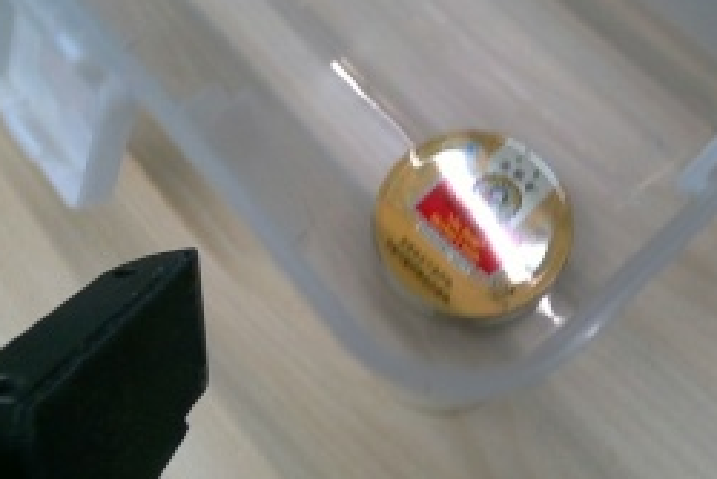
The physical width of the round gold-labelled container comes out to 3 inches.
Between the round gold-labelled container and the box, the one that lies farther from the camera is the box.
